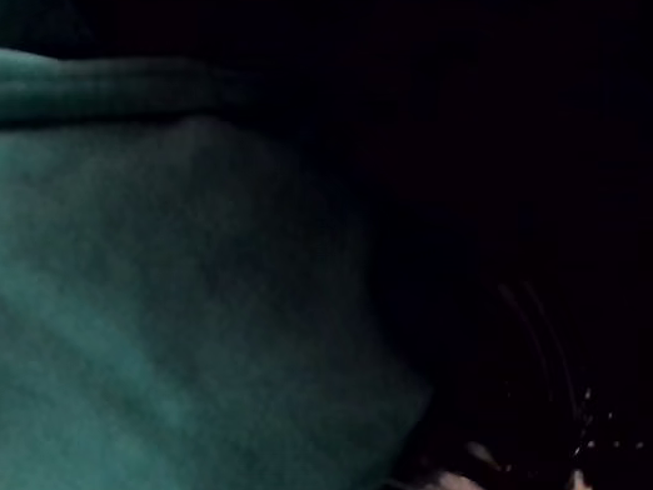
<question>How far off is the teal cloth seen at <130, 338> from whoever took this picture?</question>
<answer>approximately 7.2 centimeters</answer>
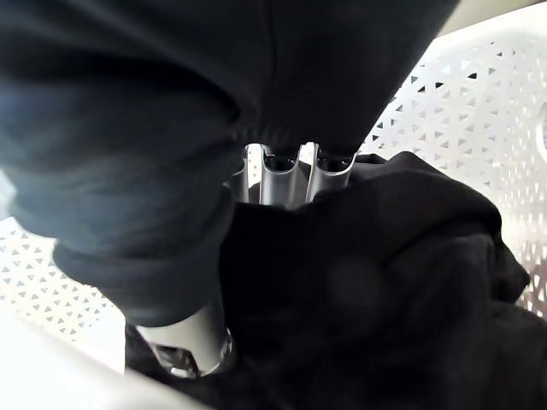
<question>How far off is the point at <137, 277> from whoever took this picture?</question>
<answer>approximately 6.2 centimeters</answer>
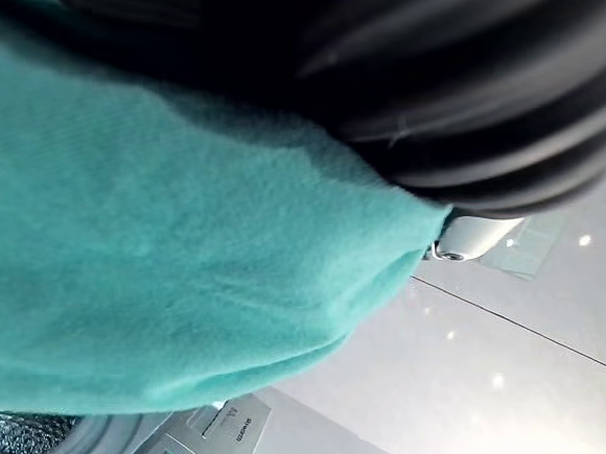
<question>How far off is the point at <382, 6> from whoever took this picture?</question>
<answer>approximately 4.2 centimeters</answer>
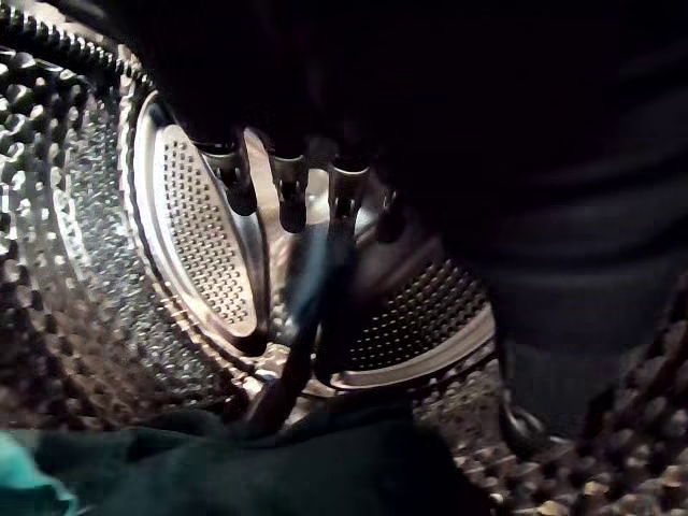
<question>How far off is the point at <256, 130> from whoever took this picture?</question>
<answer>approximately 8.9 centimeters</answer>
